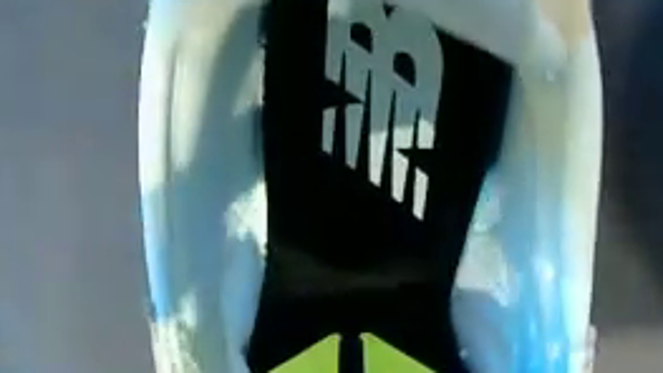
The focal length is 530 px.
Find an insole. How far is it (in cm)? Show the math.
Position in the image: (384, 107)
Edges: (265, 183), (477, 193)
Apparent size = √((477 − 265)² + (193 − 183)²) = 212 px
True size ≈ 5.3 cm
Distance from the camera = focal length × true size ÷ apparent size = 530 × 5.3 ÷ 212 = 13.2 cm
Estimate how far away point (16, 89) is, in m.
0.184
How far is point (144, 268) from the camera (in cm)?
20.8
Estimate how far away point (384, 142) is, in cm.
12.7
